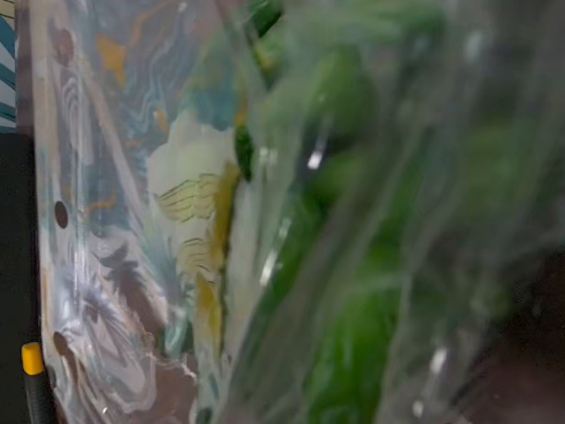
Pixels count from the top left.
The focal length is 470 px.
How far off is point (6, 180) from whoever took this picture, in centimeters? 42.9 cm.
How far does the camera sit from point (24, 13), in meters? 0.469 m.
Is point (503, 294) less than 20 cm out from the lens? Yes.
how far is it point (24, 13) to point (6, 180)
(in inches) 7.1 in.
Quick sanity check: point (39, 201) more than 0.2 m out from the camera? Yes.
